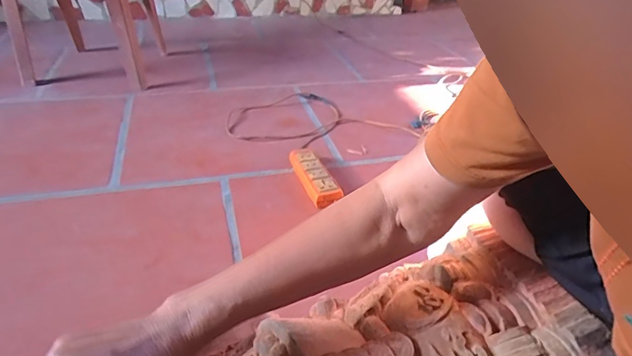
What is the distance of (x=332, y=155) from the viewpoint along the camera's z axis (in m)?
1.096

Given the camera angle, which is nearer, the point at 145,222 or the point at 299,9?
the point at 145,222

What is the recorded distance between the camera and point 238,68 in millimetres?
1639

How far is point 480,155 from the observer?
0.308m

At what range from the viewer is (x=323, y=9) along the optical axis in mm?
2286

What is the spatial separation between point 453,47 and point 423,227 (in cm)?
176.6

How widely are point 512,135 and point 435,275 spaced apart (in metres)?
0.246

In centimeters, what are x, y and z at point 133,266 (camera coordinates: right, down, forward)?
(-31.6, 15.3, 74.7)

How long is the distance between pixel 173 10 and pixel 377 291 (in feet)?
6.674

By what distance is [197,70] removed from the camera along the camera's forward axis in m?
1.565

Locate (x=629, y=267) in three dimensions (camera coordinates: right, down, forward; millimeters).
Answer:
(202, 57, 278)

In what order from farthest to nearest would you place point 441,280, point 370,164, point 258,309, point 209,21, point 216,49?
1. point 209,21
2. point 216,49
3. point 370,164
4. point 441,280
5. point 258,309

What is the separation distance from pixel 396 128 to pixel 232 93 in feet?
1.795

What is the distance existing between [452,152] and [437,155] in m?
0.014

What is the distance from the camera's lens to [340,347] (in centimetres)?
39.5

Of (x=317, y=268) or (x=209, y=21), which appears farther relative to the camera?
(x=209, y=21)

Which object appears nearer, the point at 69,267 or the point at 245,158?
the point at 69,267

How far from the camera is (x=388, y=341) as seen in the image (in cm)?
40.1

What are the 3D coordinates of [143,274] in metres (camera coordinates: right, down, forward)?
(-0.295, 0.165, 0.737)

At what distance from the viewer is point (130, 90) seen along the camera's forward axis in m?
1.390

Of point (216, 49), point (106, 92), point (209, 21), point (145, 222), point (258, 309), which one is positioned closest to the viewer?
point (258, 309)

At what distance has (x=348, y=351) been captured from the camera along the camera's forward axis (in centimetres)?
39.1

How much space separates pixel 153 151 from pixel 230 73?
647 mm
